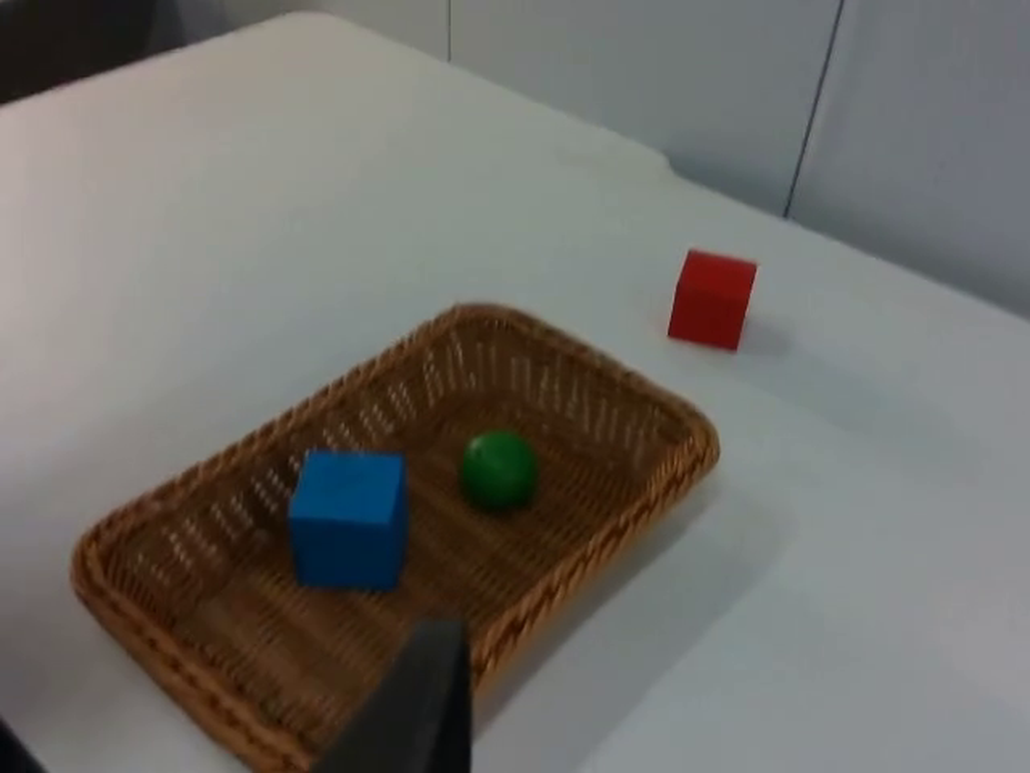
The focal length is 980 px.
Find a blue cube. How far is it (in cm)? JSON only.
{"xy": [348, 506], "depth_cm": 47.3}
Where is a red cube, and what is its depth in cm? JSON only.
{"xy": [713, 289], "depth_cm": 66.4}
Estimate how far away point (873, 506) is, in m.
0.583
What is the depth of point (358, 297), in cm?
71.6
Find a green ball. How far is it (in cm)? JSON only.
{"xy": [499, 466], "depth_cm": 52.5}
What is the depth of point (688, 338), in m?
0.694
